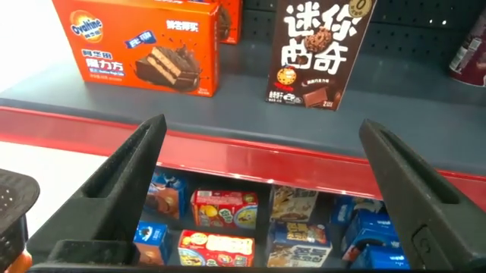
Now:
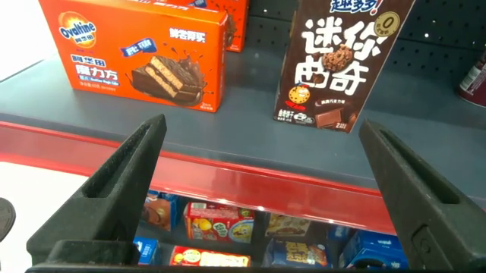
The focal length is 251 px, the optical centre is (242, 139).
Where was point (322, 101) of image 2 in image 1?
[308, 82]
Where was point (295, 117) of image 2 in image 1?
[285, 97]
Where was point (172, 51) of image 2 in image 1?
[170, 41]
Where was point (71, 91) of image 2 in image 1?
[83, 83]
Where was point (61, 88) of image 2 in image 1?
[74, 80]
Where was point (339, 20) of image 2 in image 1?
[316, 4]
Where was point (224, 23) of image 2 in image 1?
[215, 14]
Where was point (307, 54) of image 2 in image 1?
[290, 38]
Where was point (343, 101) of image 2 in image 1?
[327, 81]
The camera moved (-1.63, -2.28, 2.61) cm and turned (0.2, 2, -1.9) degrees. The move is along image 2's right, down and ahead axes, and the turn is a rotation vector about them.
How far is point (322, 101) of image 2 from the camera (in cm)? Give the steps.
In image 1: (308, 82)
Lens distortion: small
Corrected for the turn = (308, 82) rotated by (-0.2, -2, 1.9) degrees = (300, 85)
Parallax in x = 300 - 322 = -22 px
Pixels from centre = 300 - 242 = 58 px
Depth = (focal length * move right - pixels from centre * move ahead) / parallax = (251 * (-1.63) - 58 * 2.61) / (-22) = (-409.13 - 151.38) / (-22) = -560.51 / (-22) = 25.5 cm
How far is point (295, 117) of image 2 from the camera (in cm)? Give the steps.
In image 1: (285, 97)
Lens distortion: small
Corrected for the turn = (285, 97) rotated by (-0.2, -2, 1.9) degrees = (277, 99)
Parallax in x = 277 - 295 = -18 px
Pixels from centre = 277 - 242 = 35 px
Depth = (focal length * move right - pixels from centre * move ahead) / parallax = (251 * (-1.63) - 35 * 2.61) / (-18) = (-409.13 - 91.35) / (-18) = -500.48 / (-18) = 27.8 cm
